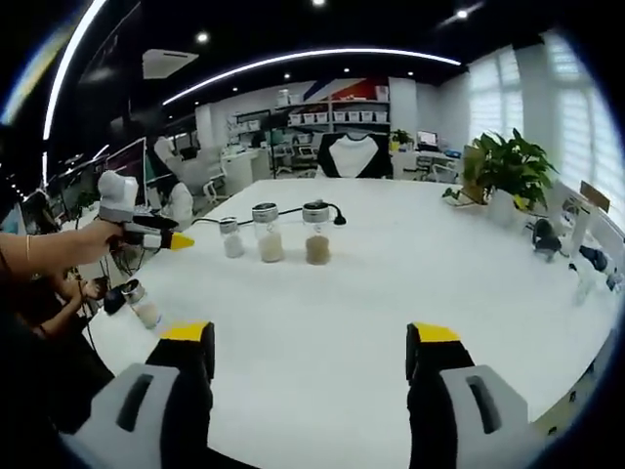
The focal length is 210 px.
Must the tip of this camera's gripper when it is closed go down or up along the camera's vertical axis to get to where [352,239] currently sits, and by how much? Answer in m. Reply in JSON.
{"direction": "up", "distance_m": 0.041}

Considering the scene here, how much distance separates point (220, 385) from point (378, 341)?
230mm

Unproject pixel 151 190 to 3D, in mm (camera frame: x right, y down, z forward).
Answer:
(-1591, -446, 1591)

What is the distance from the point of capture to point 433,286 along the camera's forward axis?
33.5 cm

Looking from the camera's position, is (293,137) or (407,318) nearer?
(407,318)

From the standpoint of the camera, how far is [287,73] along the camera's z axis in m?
3.931

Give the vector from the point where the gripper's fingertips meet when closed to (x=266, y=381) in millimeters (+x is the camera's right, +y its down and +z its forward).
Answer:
(-68, 135, 84)

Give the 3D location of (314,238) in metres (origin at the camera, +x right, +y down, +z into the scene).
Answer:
(0.010, 0.009, 0.413)

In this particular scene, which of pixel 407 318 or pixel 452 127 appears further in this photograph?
pixel 452 127

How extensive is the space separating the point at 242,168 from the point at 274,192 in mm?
2717

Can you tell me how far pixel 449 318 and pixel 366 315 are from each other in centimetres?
14.7

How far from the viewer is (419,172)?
12.002 ft

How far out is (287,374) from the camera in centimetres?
22.1

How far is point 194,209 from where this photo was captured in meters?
1.988

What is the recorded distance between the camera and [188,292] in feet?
1.201

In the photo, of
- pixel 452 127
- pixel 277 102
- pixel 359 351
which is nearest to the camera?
pixel 359 351

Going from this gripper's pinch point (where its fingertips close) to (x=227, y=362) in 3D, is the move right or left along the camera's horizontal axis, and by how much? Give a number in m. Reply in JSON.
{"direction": "left", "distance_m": 0.129}

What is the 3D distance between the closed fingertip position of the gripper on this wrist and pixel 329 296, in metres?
0.229

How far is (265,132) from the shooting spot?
11.344 ft

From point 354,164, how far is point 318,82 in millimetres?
4460

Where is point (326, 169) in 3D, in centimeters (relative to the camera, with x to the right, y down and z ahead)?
(10.6, -40.7, 124.7)

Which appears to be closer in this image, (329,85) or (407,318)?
(407,318)

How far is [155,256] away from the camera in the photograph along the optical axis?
0.499 metres

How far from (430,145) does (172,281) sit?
11.138 ft

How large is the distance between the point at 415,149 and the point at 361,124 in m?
2.059

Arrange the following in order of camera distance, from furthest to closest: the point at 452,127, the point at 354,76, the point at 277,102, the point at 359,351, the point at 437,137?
the point at 277,102 → the point at 354,76 → the point at 452,127 → the point at 437,137 → the point at 359,351

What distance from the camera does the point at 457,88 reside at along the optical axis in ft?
8.399
